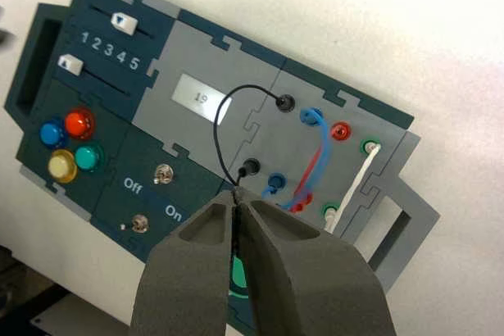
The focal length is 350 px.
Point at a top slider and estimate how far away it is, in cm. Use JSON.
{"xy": [124, 22], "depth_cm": 29.5}
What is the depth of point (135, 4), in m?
0.305
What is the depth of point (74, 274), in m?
0.462
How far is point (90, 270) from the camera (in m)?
0.452
